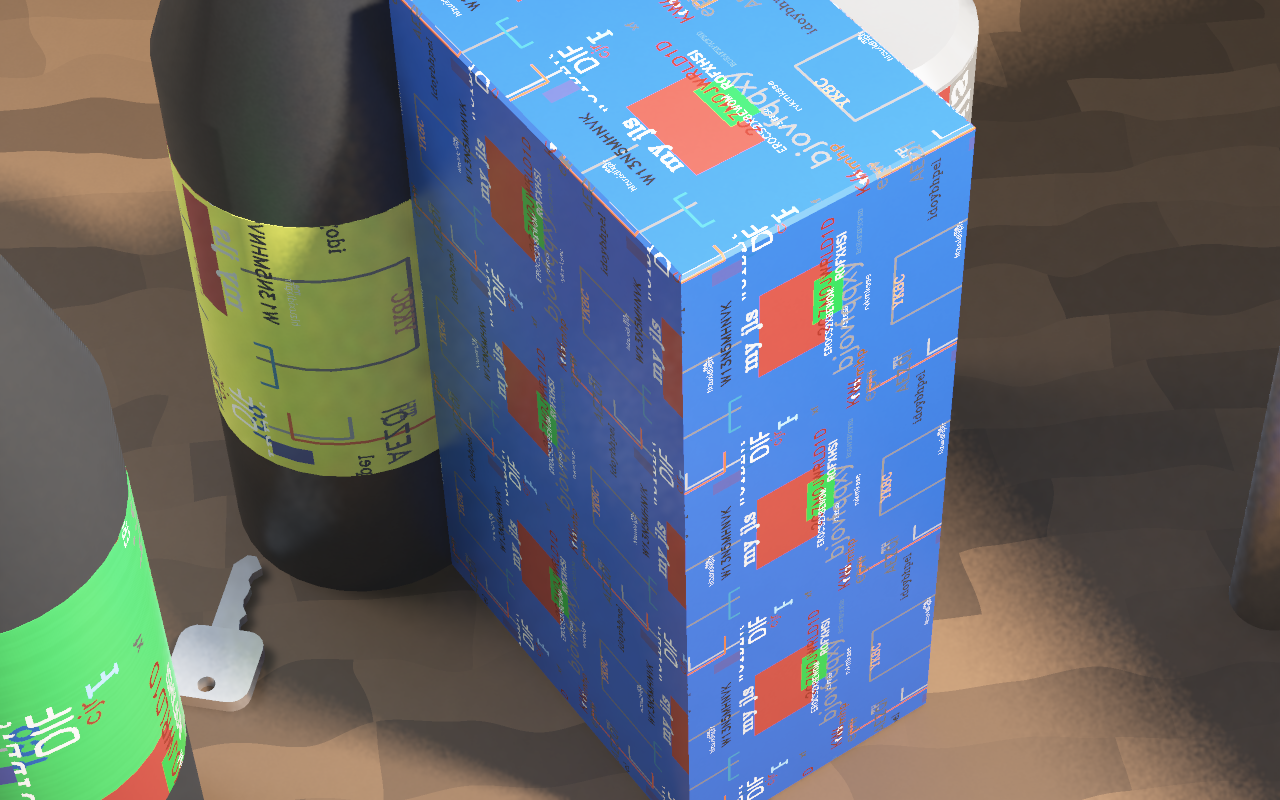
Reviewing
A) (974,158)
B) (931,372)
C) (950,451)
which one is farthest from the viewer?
(974,158)

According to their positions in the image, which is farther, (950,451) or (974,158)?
(974,158)

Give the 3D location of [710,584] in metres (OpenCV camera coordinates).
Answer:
(0.013, 0.034, 0.555)

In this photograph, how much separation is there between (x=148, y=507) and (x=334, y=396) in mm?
87

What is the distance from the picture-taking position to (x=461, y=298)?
58.1 centimetres

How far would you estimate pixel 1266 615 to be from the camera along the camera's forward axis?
2.122 feet

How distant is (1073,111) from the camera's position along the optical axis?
75.9 centimetres

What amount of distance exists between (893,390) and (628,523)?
0.056m

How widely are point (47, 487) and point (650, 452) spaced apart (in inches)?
4.20

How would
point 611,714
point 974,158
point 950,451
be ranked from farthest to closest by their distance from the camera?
1. point 974,158
2. point 950,451
3. point 611,714

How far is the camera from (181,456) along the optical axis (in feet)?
2.263

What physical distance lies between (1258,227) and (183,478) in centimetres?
26.6

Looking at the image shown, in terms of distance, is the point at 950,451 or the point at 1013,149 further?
the point at 1013,149

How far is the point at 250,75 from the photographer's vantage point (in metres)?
0.553

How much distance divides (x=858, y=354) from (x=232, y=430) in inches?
6.54

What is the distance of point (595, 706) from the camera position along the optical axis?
0.627 metres

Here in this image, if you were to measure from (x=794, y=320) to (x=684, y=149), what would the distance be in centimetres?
3.5

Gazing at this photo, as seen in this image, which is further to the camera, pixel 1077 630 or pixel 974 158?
pixel 974 158

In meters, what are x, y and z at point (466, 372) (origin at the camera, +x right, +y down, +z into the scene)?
(-0.035, -0.005, 0.599)

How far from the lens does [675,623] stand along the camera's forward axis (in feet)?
1.849

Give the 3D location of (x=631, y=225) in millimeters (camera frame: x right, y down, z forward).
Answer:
(-1, -29, 497)

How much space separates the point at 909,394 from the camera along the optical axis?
1.818 ft

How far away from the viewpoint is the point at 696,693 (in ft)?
1.894
